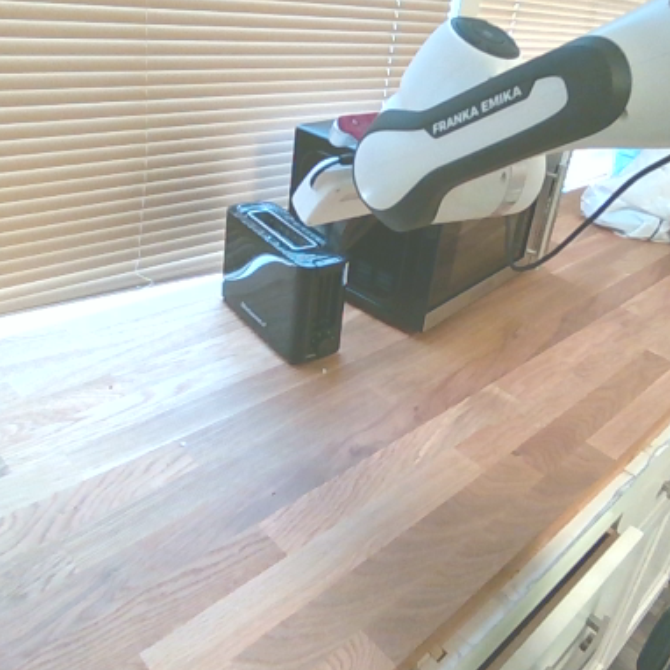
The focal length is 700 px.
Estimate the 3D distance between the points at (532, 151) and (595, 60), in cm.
7.2
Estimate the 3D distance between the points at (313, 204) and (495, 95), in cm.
27.7
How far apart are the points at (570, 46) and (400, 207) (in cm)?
18.1
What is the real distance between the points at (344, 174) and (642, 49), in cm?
33.7
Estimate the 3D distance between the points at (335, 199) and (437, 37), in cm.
19.1
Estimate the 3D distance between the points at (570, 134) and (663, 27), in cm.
8.3
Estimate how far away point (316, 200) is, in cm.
70.0
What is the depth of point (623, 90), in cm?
43.0
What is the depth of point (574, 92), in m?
0.44
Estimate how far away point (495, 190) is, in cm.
59.2
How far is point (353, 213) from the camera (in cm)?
76.0
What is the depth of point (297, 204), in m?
0.72
